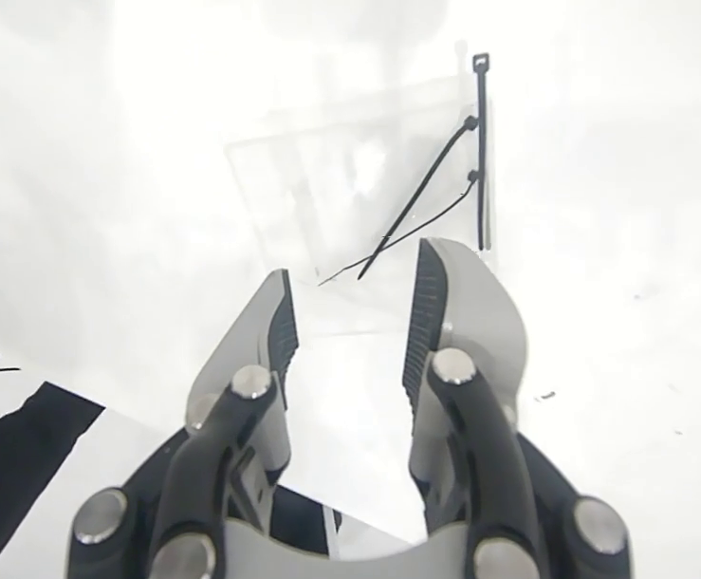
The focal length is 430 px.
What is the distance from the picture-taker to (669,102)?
0.502 ft

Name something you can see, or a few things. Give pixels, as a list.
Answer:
- clear sheet [322, 183]

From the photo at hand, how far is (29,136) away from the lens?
0.673ft

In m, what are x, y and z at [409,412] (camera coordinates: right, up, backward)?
(0.038, -0.078, -0.276)

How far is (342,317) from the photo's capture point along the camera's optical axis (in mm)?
240

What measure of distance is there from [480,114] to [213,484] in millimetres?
159

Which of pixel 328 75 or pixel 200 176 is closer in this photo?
pixel 328 75

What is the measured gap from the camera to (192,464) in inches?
2.83

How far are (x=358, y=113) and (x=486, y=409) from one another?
0.458 ft

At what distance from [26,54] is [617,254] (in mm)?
279

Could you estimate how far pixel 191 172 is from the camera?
0.20 meters

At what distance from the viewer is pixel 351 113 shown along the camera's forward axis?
0.17m

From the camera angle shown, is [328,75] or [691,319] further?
[691,319]

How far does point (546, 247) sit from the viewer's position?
0.19m

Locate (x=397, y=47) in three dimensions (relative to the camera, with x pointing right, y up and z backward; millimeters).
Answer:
(18, 93, -157)

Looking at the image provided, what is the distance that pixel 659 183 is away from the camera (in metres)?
0.17

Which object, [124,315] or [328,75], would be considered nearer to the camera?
[328,75]

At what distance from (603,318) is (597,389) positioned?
5.0 cm
